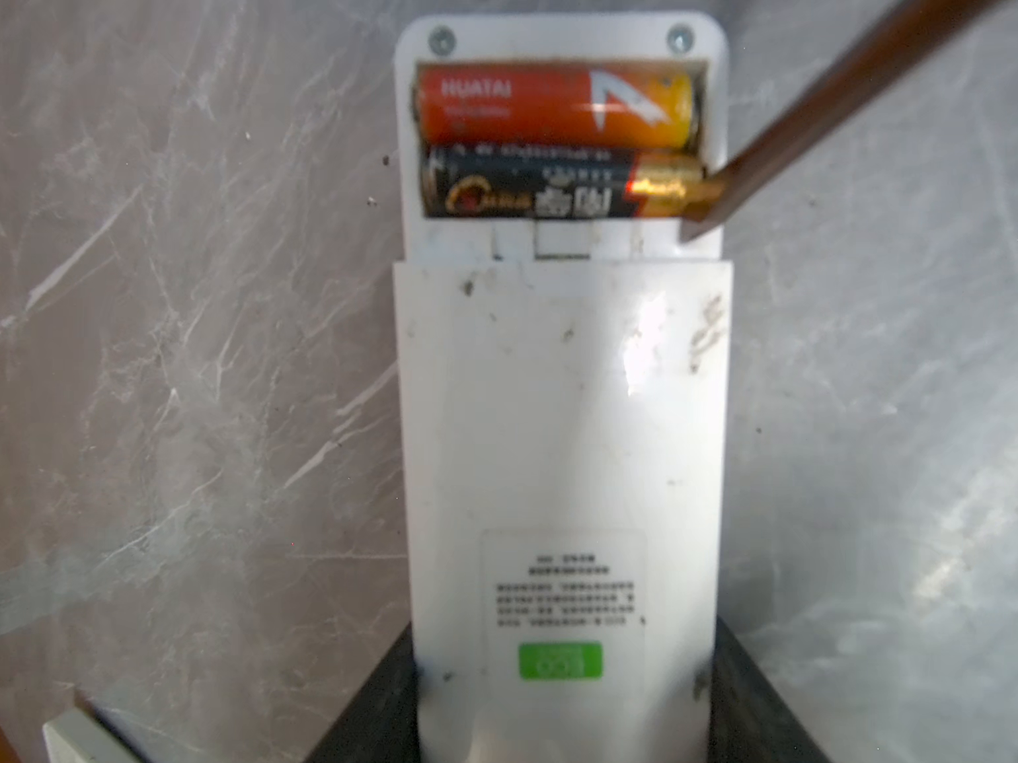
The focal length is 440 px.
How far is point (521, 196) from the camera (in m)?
0.07
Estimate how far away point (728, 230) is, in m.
0.08
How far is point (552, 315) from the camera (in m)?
0.07
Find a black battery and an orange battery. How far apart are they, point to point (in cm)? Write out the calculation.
Black battery: pixel (486, 180), depth ≈ 7.0 cm
Orange battery: pixel (627, 106), depth ≈ 6.9 cm
Gap across the image ≈ 2.4 cm
Depth gap = 7.0 - 6.9 = 0.1 cm
Total distance = sqrt(gap across the image^2 + depth gap^2) = sqrt(2.4^2 + 0.1^2) = 2.4 cm
